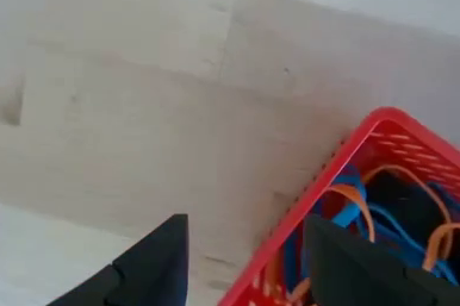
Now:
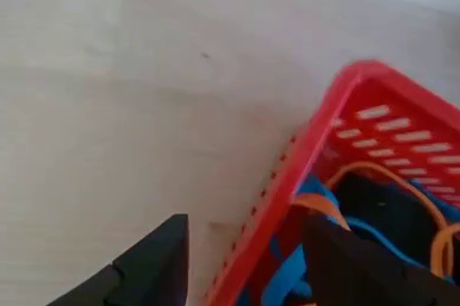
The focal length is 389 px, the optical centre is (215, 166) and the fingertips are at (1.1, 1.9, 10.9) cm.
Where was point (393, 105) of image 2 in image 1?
[410, 136]
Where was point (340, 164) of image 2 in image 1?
[380, 162]
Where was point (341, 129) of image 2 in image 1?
[381, 139]
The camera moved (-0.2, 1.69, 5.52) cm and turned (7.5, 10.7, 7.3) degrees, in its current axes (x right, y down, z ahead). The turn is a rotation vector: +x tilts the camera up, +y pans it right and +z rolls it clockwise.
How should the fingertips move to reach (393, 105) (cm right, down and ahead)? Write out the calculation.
In image 1: (410, 136)
Lens distortion: small
With the camera's turn undone = (410, 136) rotated by (-7.5, -10.7, -7.3) degrees = (324, 169)
Parallax in x = 324 - 393 = -69 px
Pixels from centre = 324 - 215 = 109 px
Depth = (focal length * move right - pixels from centre * move ahead) / parallax = (389 * (-0.2) - 109 * 5.52) / (-69) = (-77.8 - 601.68) / (-69) = -679.48 / (-69) = 9.8 cm
Right of the camera = (x - centre x) * depth / focal length = (393 - 215) * 9.8 / 389 = 4.5 cm
Down from the camera = (y - centre y) * depth / focal length = (105 - 166) * 9.8 / 389 = -1.5 cm
Offset = (right, down, depth) - fingertips = (4.5, -1.5, 9.8) - (1.1, 1.9, 10.9) = (3.4, -3.4, -1.1) cm
Between the fingers? no
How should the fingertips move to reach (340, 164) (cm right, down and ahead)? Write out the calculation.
In image 1: (380, 162)
Lens distortion: small
With the camera's turn undone = (380, 162) rotated by (-7.5, -10.7, -7.3) degrees = (302, 196)
Parallax in x = 302 - 340 = -38 px
Pixels from centre = 302 - 215 = 87 px
Depth = (focal length * move right - pixels from centre * move ahead) / parallax = (389 * (-0.2) - 87 * 5.52) / (-38) = (-77.8 - 480.24) / (-38) = -558.04 / (-38) = 14.7 cm
Right of the camera = (x - centre x) * depth / focal length = (340 - 215) * 14.7 / 389 = 4.7 cm
Down from the camera = (y - centre y) * depth / focal length = (164 - 166) * 14.7 / 389 = -0.1 cm
Offset = (right, down, depth) - fingertips = (4.7, -0.1, 14.7) - (1.1, 1.9, 10.9) = (3.6, -2.0, 3.8) cm
Between the fingers? no
